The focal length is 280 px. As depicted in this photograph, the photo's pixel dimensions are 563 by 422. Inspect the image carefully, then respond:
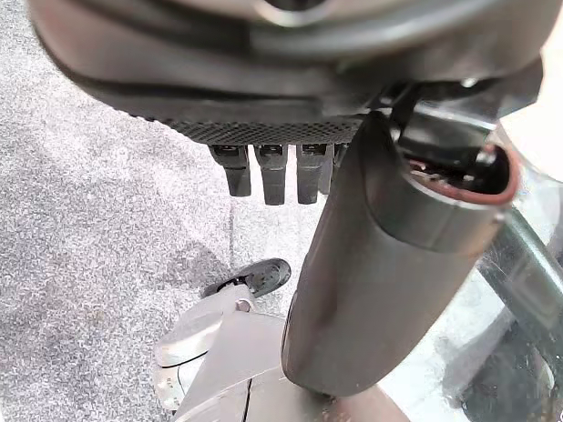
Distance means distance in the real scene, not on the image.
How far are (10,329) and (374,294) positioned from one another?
655 mm

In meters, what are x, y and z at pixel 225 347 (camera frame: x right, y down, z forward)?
(-0.042, 0.102, 0.203)

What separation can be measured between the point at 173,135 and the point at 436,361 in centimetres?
75.6

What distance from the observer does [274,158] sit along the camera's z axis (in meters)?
0.143

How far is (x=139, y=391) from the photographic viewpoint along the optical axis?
0.483 m

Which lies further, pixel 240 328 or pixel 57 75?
pixel 57 75

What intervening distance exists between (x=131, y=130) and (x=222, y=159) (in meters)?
0.538

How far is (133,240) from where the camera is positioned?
534 millimetres

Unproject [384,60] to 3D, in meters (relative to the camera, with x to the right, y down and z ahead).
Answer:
(0.017, -0.024, 0.045)

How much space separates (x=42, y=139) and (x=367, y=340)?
2.272 ft

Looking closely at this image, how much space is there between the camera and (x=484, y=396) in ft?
1.779

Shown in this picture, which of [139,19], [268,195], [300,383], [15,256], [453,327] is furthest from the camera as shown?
[453,327]

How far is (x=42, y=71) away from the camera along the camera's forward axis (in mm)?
574

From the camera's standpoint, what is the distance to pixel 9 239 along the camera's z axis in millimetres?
490

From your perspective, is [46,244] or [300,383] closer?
[300,383]

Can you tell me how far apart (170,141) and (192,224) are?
0.181 meters

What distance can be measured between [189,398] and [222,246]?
1.370ft

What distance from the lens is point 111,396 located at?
0.475 metres

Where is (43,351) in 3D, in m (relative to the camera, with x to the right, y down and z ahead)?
(-0.404, 0.239, 0.472)

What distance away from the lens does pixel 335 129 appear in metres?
0.083

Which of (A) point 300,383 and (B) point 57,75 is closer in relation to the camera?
(A) point 300,383

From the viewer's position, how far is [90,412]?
465mm

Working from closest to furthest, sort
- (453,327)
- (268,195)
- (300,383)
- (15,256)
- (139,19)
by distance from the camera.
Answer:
(139,19), (300,383), (268,195), (15,256), (453,327)
